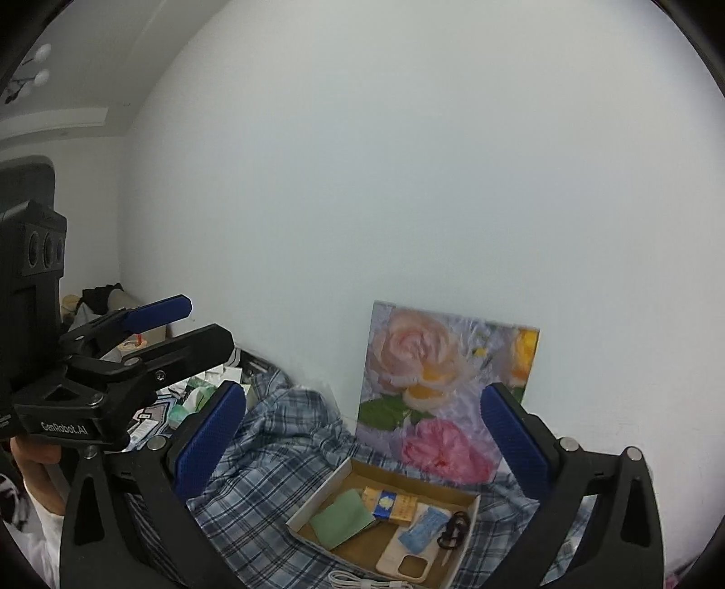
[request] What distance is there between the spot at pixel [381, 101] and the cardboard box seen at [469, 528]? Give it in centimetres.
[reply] 73cm
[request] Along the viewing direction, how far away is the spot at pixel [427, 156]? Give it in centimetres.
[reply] 42cm
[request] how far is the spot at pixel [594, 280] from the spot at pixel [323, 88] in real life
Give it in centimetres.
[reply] 66cm
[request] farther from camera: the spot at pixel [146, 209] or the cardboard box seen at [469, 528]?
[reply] The spot at pixel [146, 209]
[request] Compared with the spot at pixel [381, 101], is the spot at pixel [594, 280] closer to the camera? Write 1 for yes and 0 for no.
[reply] 1
